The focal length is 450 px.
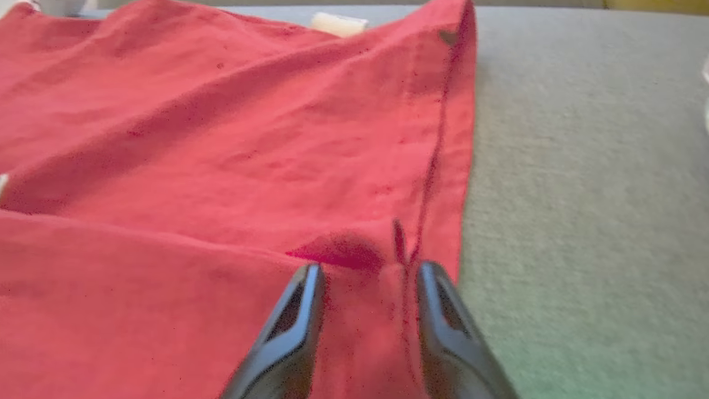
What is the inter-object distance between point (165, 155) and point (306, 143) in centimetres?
5.7

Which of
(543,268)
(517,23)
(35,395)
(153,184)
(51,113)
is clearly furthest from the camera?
(517,23)

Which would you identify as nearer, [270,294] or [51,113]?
[270,294]

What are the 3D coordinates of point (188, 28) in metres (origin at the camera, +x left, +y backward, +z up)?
(0.083, -0.232, 0.085)

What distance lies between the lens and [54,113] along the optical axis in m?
0.200

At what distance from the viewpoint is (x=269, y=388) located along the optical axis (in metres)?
0.075

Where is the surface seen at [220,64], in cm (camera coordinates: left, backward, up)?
(6.3, -21.8, 6.4)

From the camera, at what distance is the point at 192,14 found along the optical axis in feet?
0.777

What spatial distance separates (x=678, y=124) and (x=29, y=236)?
0.232 meters

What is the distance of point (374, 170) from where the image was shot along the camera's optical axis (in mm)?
154

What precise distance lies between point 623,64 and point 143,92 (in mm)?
222

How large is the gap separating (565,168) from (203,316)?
0.129 m

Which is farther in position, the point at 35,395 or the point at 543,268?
the point at 543,268

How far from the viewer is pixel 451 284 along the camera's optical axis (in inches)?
3.84

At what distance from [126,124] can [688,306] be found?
0.199 m

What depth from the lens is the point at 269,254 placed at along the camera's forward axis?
123mm

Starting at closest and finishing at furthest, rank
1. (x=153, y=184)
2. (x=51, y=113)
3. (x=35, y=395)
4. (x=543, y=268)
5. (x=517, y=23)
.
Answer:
(x=35, y=395)
(x=543, y=268)
(x=153, y=184)
(x=51, y=113)
(x=517, y=23)

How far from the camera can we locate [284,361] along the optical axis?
8.1cm

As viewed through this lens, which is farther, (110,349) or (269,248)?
(269,248)

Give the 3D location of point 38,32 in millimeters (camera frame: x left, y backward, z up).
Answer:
(175, -255, 93)

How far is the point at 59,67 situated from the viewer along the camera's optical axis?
0.233 meters

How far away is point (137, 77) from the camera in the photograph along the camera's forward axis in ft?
0.729

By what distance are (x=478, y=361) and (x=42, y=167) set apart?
6.49 inches
